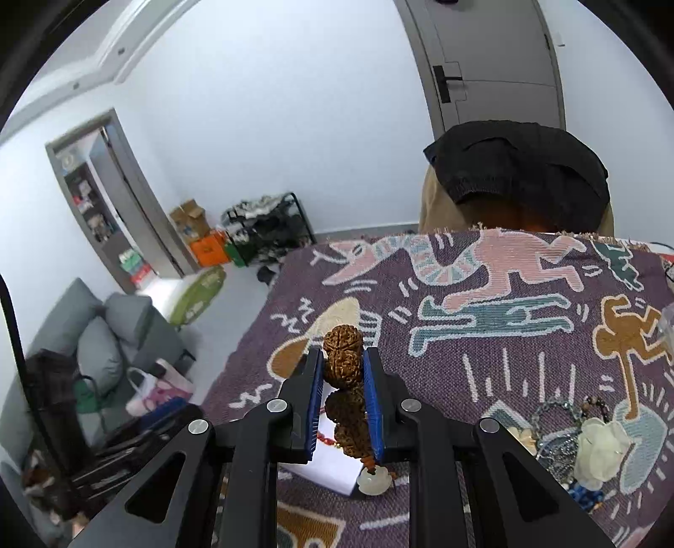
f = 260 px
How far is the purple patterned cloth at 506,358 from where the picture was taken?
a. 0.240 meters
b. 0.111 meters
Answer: a
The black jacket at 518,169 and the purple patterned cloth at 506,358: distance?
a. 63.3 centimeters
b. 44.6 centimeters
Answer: b
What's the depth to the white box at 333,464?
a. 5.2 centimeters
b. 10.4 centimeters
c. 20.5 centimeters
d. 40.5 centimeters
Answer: c
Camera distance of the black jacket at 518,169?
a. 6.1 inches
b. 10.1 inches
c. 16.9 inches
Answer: c
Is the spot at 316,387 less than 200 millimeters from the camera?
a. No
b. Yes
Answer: b
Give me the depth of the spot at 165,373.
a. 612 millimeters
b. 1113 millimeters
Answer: b
